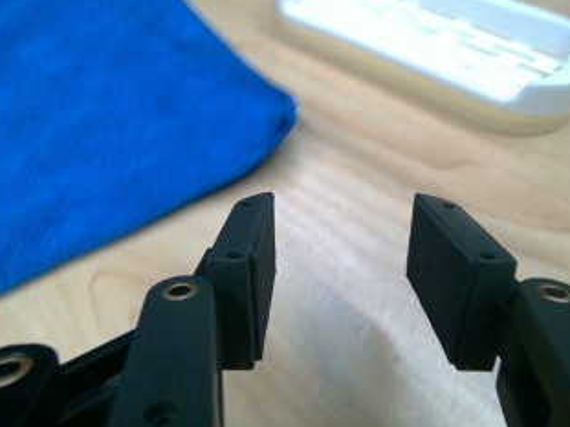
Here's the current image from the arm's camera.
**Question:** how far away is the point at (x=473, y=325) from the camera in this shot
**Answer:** Approximately 7.4 centimetres.

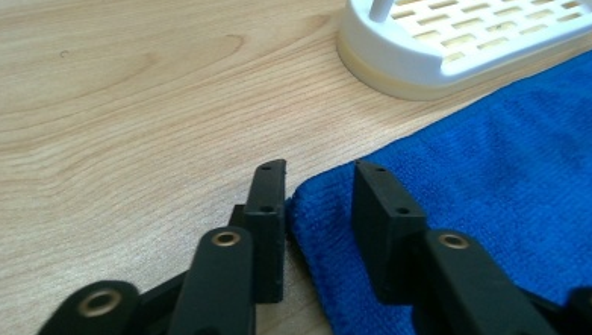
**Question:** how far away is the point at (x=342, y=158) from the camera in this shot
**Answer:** Approximately 13.0 centimetres.

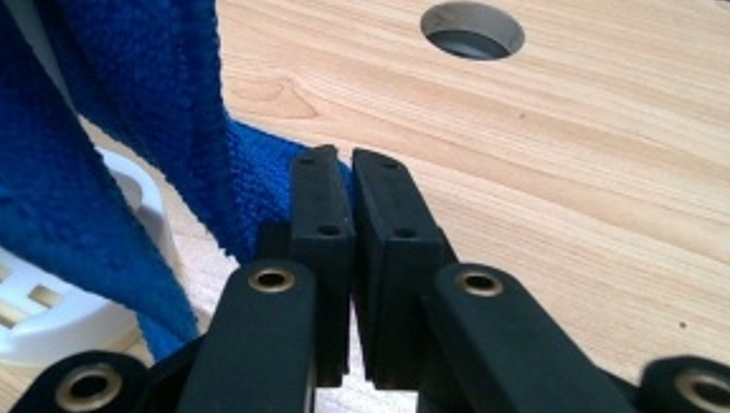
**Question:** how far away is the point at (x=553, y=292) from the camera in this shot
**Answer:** Approximately 18.3 centimetres.

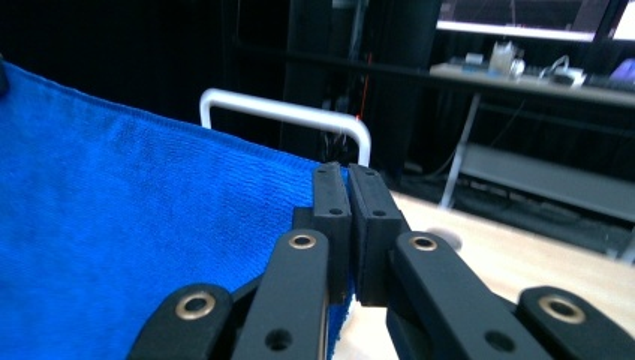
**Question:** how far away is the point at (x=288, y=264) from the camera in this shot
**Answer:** Approximately 6.3 centimetres.

